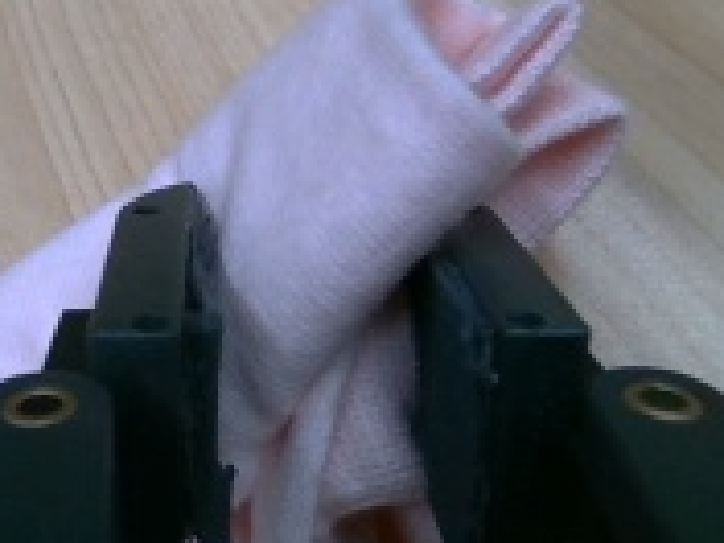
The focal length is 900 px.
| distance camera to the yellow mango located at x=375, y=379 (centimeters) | no yellow mango in this image |
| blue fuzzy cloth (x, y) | blue fuzzy cloth not visible |
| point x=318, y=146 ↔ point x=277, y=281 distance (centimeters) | 1.4 |
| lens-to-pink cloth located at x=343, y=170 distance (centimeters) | 8.6 |
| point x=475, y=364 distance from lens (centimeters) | 7.6 |
